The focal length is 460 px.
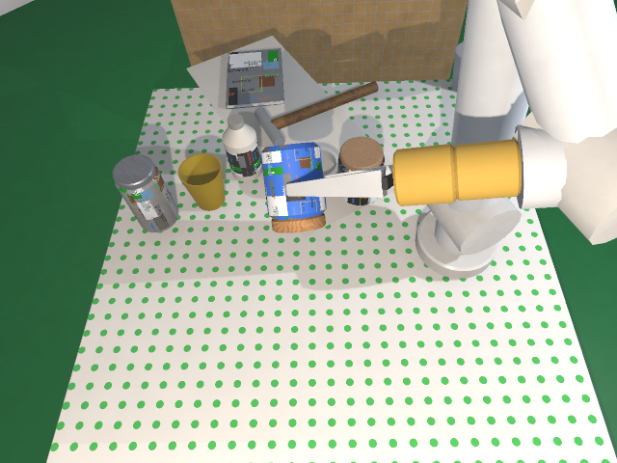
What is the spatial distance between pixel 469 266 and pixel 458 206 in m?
0.142

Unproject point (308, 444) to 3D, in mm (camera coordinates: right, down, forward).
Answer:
(1, 313, 682)

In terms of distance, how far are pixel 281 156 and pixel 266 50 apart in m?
0.793

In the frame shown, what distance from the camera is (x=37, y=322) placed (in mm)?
1524

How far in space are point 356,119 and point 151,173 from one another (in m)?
0.479

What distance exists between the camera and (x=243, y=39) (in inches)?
55.99

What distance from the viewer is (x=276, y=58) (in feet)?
3.831

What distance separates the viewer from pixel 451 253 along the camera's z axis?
31.71 inches

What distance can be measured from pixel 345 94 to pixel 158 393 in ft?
2.396

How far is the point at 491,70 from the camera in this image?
1.545 feet

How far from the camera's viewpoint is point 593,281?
4.909 ft

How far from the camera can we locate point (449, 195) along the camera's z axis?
461 mm

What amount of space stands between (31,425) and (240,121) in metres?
1.124

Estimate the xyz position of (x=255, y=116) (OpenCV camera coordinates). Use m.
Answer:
(-0.118, -0.261, 1.050)

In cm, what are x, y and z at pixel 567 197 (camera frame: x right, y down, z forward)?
(23.4, -3.1, 41.5)

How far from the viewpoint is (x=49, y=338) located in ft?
4.895

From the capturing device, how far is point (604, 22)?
369mm

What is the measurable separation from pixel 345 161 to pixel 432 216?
7.48 inches
